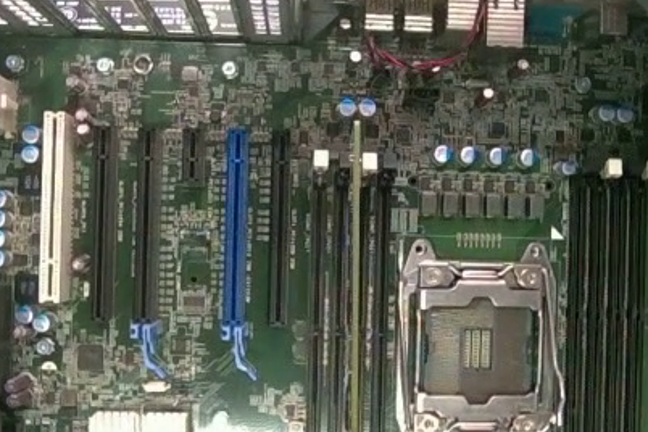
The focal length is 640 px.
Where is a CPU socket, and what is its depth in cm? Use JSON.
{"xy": [479, 374], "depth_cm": 30.2}
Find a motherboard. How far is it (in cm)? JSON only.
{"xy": [253, 242], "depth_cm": 29.9}
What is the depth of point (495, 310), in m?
0.302
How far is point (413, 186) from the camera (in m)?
0.303
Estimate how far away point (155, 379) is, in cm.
29.7
